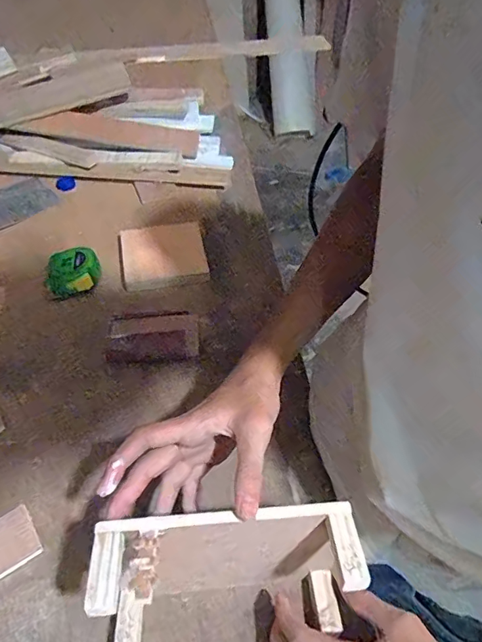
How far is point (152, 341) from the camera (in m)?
0.547
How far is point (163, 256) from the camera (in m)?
0.636
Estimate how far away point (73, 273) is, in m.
0.590
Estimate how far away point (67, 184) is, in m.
0.760
